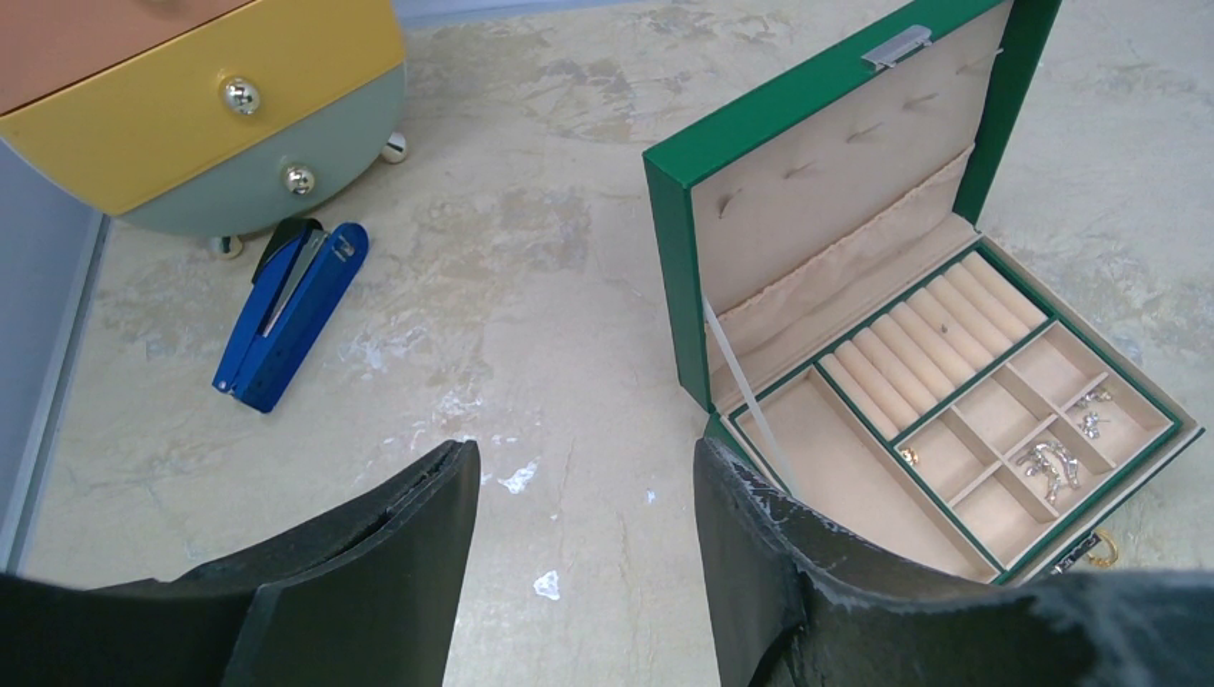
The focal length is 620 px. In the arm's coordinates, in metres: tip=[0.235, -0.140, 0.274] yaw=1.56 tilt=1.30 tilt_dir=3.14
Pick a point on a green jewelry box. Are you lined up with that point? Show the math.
Green jewelry box: pixel (895, 371)
Going straight down, the gripper lands at: (615, 578)
Offset right in the image: about 0.172 m
Offset up in the image: about 0.111 m
Image right, in the arm's axes = (cos(yaw), sin(yaw)) = (cos(1.56), sin(1.56)) = (0.011, 1.000)
Image up, in the arm's axes = (-sin(yaw), cos(yaw)) = (-1.000, 0.011)
Move = offset right * image right + offset up * image up = 0.172 * (0.011, 1.000) + 0.111 * (-1.000, 0.011) = (-0.109, 0.173) m
Target = tip + move = (0.235, -0.140) + (-0.109, 0.173) = (0.126, 0.033) m
Length of the move = sqrt((-0.109)^2 + 0.173^2) = 0.204 m
Lined up (within 0.02 m)? 0.204 >= 0.02, so no
